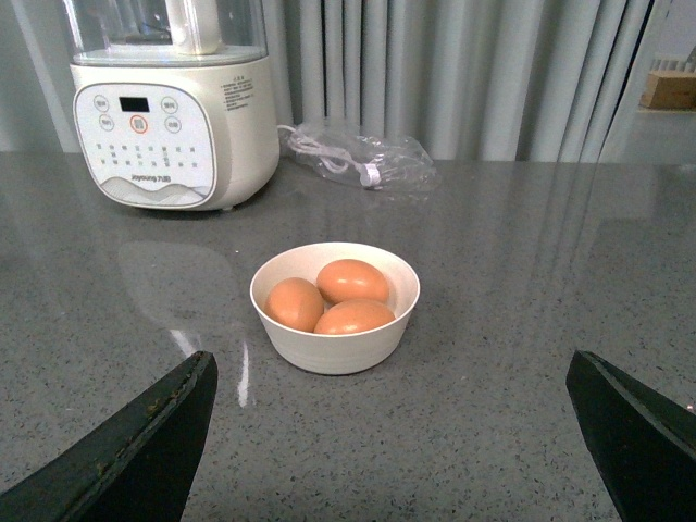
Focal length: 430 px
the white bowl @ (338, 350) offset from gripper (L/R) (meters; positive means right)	-0.015
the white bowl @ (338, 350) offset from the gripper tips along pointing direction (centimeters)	13.2
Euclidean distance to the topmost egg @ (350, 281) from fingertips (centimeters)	22.6
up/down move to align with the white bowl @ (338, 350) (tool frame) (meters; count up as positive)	-0.111
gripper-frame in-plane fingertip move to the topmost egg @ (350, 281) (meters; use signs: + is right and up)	-0.007, -0.103
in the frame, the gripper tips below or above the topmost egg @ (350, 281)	below
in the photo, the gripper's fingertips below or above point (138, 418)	above
